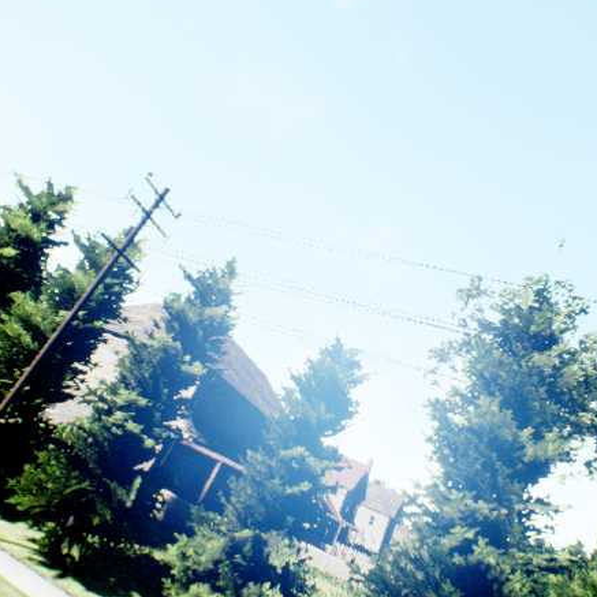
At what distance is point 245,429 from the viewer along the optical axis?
2801 cm

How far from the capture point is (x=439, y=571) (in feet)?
30.0

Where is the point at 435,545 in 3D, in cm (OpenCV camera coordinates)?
(304, 552, 895)

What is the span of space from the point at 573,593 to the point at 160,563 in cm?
4719

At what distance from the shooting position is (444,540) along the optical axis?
30.3 ft

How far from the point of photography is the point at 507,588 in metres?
8.17

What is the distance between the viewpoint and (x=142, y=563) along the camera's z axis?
15.1 meters

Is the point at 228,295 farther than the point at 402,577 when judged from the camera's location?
Yes

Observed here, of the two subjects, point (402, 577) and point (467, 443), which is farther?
point (467, 443)

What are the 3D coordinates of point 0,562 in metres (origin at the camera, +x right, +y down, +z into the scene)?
(-7.23, 6.55, 11.08)

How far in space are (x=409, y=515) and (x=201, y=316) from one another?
942 centimetres

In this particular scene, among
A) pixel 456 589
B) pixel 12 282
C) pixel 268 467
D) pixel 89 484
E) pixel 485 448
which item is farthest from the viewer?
pixel 12 282

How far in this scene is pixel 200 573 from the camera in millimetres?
10600

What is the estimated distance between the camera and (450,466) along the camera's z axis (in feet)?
33.9

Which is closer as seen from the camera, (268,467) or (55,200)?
(268,467)

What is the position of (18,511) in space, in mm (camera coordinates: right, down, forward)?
(-9532, 7458, 15644)

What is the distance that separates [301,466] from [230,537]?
268 centimetres

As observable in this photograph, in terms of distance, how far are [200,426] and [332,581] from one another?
427 inches

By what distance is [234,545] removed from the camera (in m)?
11.1

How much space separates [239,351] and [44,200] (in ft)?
52.5

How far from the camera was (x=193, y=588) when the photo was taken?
994 centimetres

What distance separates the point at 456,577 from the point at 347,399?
544cm

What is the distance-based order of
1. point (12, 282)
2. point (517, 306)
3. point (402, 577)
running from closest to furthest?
point (402, 577) → point (517, 306) → point (12, 282)
